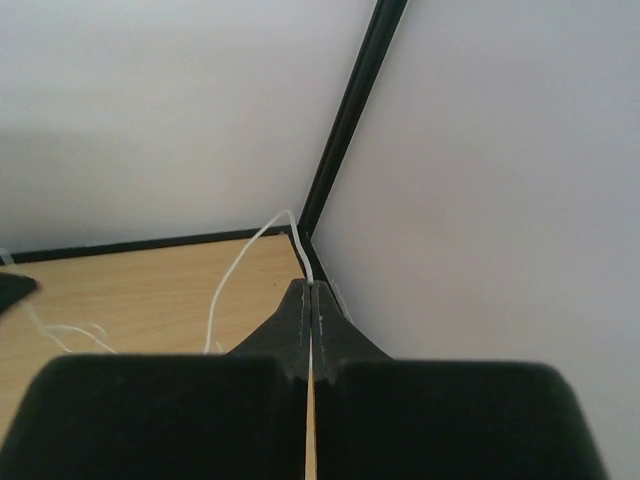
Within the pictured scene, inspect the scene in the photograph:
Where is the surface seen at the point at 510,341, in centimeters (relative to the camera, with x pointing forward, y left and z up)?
(44.6, -21.6, -11.3)

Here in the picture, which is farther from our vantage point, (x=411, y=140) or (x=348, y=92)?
(x=348, y=92)

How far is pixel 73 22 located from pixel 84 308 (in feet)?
1.326

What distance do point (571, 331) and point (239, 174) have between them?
0.555m

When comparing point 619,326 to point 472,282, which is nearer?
point 619,326

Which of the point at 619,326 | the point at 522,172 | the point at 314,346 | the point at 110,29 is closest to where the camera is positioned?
the point at 314,346

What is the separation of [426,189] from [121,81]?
43.1 cm

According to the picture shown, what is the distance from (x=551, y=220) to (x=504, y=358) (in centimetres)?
17.2

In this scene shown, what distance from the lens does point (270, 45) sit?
21.39 inches

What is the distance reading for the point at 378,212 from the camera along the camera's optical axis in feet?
2.142

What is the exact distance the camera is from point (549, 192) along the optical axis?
0.387 m

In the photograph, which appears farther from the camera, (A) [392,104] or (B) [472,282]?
(A) [392,104]

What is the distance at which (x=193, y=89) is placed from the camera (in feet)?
1.817

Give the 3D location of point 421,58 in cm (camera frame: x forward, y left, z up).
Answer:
(52.3, -13.3, 24.6)

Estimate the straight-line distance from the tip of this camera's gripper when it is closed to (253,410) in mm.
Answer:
114

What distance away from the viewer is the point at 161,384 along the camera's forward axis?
1.27 inches

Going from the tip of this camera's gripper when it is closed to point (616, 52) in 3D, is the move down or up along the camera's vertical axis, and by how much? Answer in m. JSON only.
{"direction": "up", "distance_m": 0.176}

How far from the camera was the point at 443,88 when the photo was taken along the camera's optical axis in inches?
19.49

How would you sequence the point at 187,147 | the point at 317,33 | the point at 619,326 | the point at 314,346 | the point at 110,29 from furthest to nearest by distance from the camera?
the point at 187,147, the point at 317,33, the point at 110,29, the point at 619,326, the point at 314,346

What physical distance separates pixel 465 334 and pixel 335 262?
348mm

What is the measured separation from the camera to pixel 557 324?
393 millimetres

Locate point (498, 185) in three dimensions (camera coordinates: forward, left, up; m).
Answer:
(0.438, -0.198, 0.064)

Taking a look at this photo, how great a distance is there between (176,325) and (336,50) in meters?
0.498

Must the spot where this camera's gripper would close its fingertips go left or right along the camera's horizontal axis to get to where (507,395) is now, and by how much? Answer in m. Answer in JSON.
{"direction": "right", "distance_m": 0.021}

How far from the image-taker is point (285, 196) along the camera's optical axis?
31.57 inches

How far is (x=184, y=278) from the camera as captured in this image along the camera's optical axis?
0.693 meters

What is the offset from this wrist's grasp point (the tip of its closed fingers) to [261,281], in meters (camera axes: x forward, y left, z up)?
(0.583, 0.107, -0.055)
